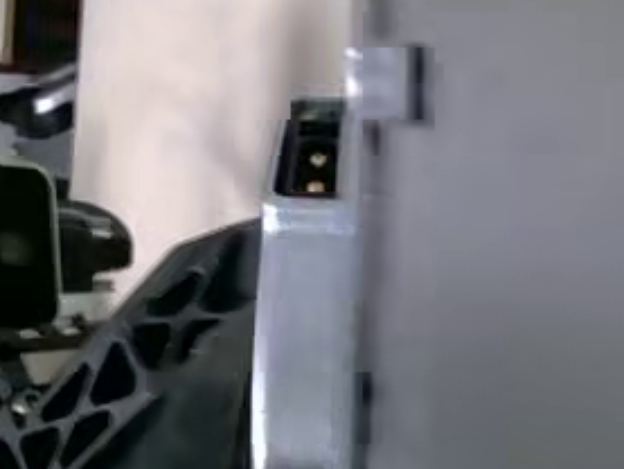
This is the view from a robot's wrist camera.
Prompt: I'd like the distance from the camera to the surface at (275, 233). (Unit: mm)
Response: Depth: 72 millimeters.

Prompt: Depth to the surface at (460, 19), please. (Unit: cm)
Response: Estimated at 7.1 centimeters.

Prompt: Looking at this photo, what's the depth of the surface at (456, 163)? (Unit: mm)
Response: Maybe 63 millimeters.

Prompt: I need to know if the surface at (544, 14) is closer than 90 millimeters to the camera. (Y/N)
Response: Y

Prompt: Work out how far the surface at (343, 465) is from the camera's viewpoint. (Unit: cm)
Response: That's 5.9 centimeters.

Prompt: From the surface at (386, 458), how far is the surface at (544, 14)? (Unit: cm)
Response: About 3.8 centimeters.

